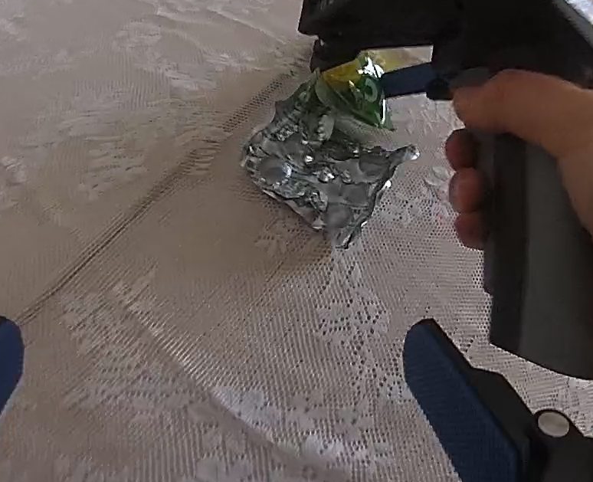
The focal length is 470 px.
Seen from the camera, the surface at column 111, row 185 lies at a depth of 22.4 cm.
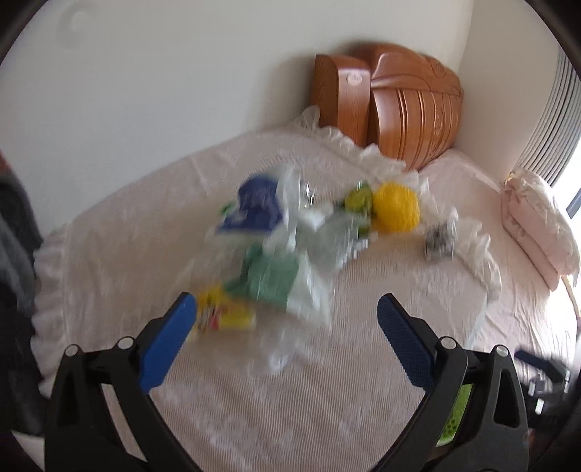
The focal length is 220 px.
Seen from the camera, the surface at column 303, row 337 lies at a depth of 22.2 cm.
